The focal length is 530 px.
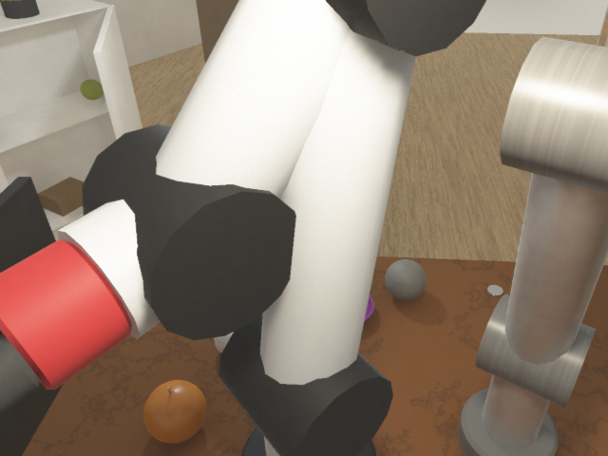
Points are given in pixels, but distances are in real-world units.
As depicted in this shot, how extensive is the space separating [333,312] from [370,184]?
10.0 centimetres

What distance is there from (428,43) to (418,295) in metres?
0.516

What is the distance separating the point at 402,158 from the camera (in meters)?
2.890

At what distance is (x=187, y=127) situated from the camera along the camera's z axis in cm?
31.6

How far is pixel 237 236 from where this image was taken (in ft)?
1.060

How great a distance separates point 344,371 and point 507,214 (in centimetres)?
221.7

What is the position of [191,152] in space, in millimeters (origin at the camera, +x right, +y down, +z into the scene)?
(-65, -44, 314)

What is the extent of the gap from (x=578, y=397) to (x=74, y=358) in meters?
0.570

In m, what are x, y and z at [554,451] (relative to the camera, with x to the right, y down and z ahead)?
(0.257, 0.230, 0.532)

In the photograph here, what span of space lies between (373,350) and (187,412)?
249 mm

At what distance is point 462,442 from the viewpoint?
56.5cm

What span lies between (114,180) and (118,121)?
0.920 m

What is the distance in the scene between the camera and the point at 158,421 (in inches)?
22.32

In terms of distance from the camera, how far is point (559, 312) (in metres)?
0.388

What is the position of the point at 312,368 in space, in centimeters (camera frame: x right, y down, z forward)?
(0.6, 10.6, 40.5)

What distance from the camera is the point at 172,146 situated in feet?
1.062

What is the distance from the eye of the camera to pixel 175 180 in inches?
12.64

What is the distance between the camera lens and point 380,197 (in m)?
0.347
